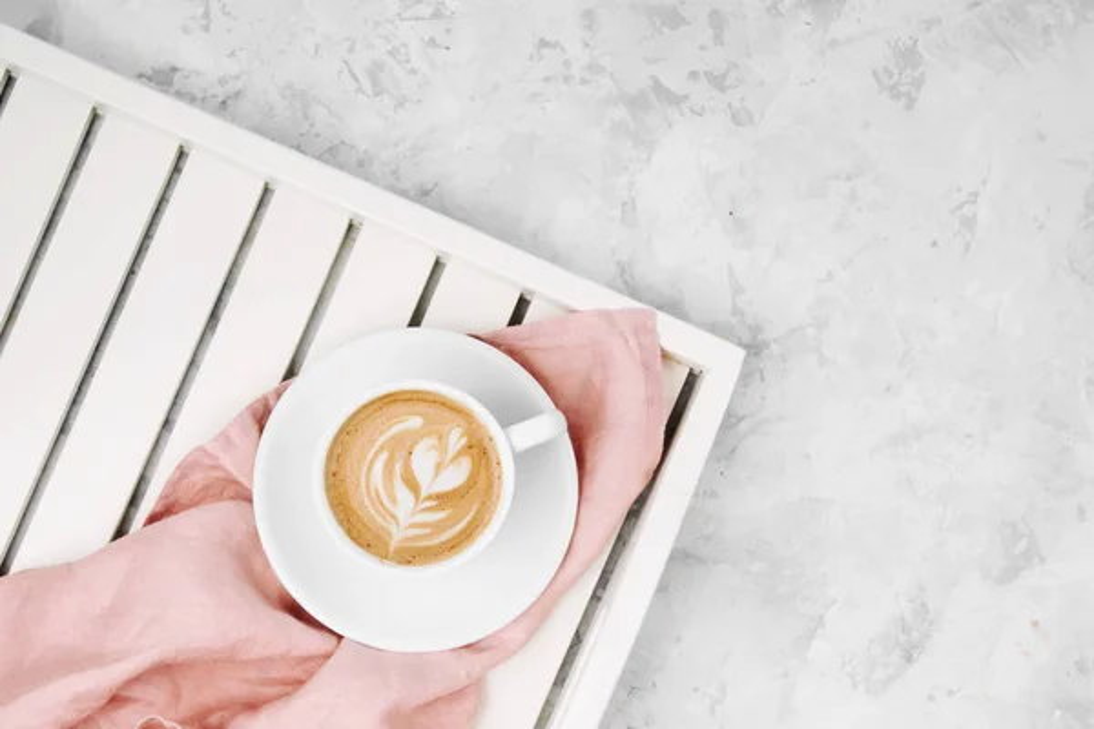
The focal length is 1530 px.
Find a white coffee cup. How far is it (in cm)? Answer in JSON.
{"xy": [502, 445], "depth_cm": 68.8}
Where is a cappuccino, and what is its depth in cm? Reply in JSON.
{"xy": [412, 478], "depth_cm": 70.2}
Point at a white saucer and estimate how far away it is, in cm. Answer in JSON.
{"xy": [389, 589], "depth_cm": 72.7}
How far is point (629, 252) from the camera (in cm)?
84.1
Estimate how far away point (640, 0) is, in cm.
84.9
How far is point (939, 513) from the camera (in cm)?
83.5
